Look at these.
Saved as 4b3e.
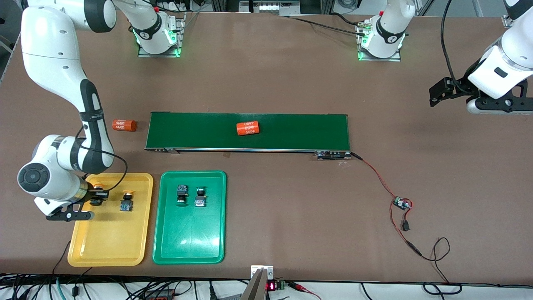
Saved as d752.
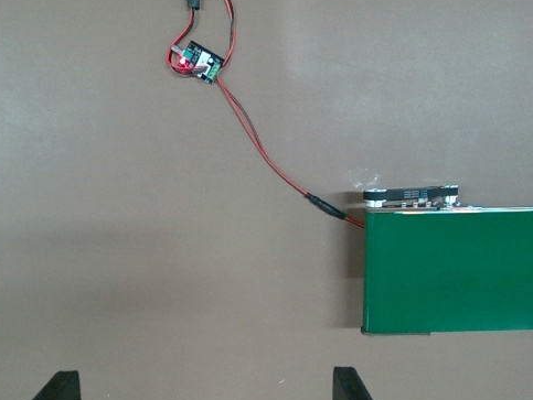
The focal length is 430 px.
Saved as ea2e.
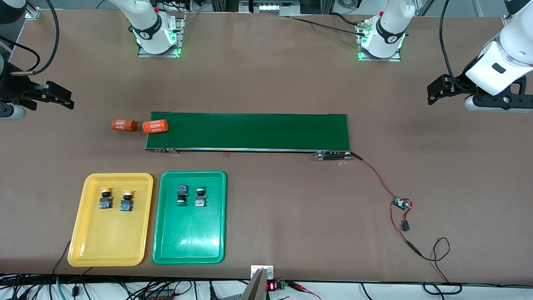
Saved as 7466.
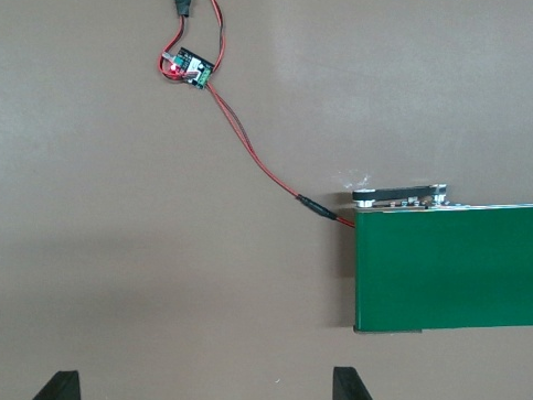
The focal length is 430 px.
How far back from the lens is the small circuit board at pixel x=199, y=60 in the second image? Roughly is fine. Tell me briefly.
The depth is 54 centimetres.

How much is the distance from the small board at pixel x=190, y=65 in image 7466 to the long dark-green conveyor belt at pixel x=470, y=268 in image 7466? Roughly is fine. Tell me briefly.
About 43 centimetres apart.

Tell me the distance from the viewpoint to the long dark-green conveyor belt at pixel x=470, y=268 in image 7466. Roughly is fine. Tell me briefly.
I'd estimate 53 centimetres.

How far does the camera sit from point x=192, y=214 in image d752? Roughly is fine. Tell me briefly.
57 centimetres.

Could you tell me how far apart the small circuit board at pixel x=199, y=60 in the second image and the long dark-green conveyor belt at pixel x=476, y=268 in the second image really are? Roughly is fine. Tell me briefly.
It comes to 42 centimetres.

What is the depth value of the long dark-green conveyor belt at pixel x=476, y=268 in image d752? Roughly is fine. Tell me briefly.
52 centimetres, roughly.

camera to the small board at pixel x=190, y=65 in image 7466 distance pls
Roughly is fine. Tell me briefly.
It's 55 centimetres away.

